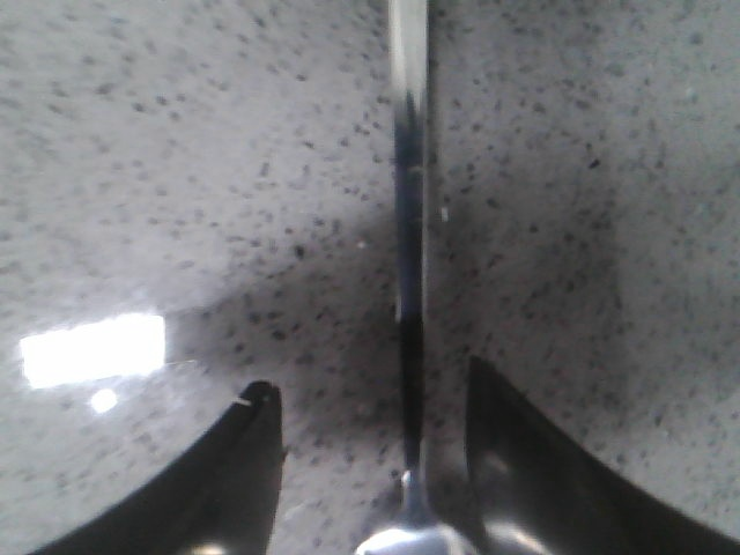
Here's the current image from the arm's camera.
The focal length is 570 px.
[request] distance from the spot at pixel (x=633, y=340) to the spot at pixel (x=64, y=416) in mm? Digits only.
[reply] 140
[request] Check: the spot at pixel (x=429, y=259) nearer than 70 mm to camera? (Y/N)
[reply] N
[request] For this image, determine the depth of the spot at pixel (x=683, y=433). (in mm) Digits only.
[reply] 145
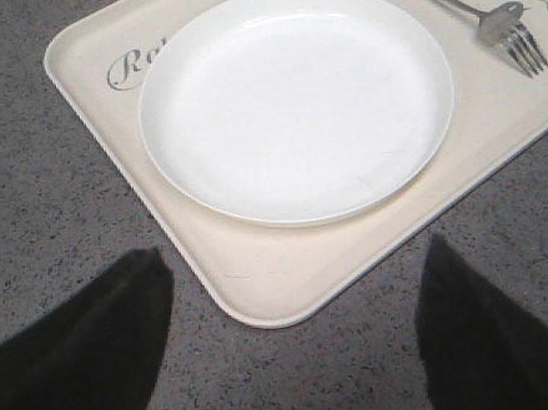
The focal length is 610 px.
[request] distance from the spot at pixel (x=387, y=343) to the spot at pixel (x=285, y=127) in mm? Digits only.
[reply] 140
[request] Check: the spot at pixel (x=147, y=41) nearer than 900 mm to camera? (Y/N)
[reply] Y
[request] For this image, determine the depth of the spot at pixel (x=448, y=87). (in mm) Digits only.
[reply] 352
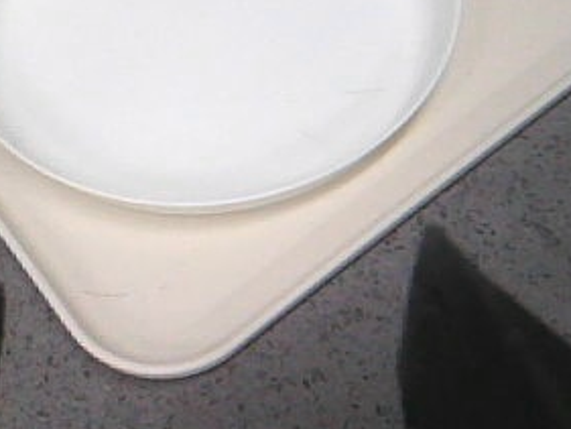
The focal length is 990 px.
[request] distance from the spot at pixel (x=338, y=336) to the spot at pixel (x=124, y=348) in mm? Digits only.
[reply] 64
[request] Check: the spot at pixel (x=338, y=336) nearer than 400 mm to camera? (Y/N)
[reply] Y
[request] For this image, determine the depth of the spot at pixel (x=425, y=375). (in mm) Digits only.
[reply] 118
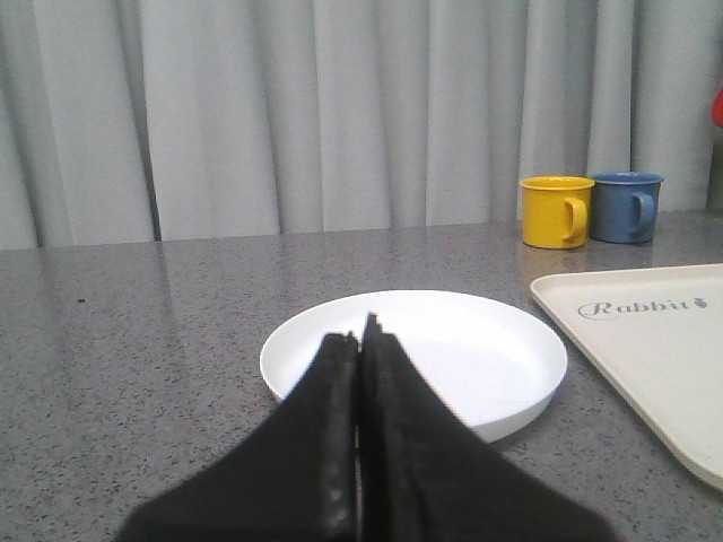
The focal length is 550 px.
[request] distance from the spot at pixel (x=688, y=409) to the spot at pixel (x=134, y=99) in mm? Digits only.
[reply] 656
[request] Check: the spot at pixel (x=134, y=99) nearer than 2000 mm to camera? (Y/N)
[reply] Y
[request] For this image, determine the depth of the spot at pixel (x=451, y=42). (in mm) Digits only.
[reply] 676
